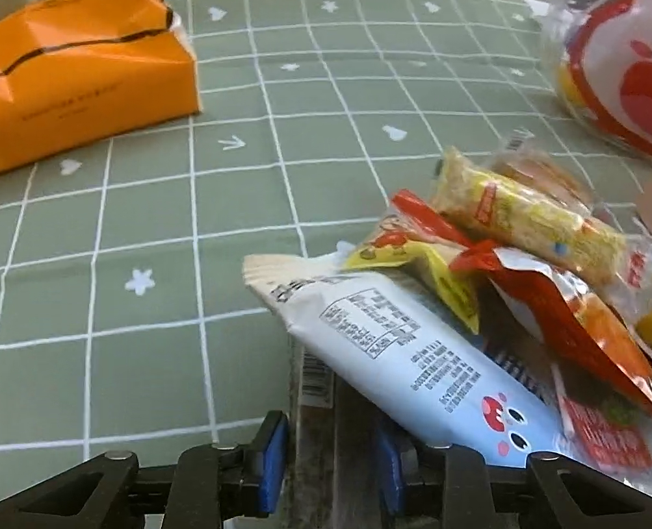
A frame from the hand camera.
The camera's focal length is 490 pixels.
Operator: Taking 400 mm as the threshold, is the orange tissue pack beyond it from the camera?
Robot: no
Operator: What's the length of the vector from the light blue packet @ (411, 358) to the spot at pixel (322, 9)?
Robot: They're about 370 mm apart.
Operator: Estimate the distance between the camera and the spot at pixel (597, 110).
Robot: 310 mm from the camera.
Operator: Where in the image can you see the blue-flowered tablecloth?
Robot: I don't see a blue-flowered tablecloth.
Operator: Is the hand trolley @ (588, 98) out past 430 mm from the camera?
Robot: The camera can't see the hand trolley from here.
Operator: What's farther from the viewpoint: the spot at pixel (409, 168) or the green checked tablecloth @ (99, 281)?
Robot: The spot at pixel (409, 168) lies farther out.
